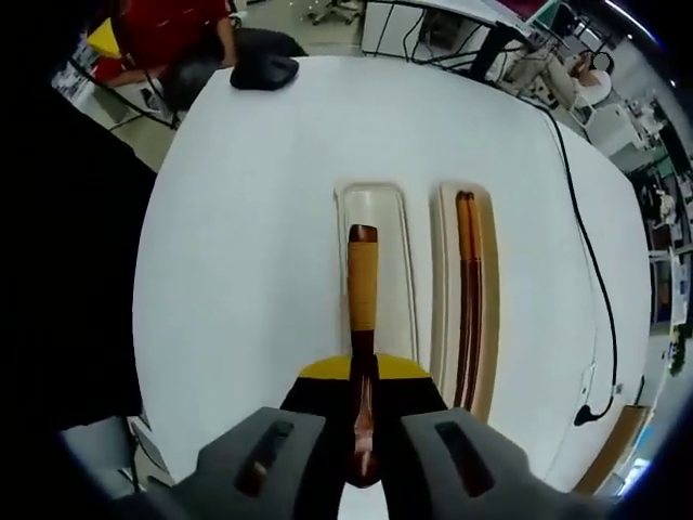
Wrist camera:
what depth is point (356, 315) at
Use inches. 4.2 in
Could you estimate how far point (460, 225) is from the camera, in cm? 18.6 cm
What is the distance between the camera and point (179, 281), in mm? 161 mm
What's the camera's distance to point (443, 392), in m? 0.155 m
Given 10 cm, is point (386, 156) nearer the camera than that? no
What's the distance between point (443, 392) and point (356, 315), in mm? 120 mm
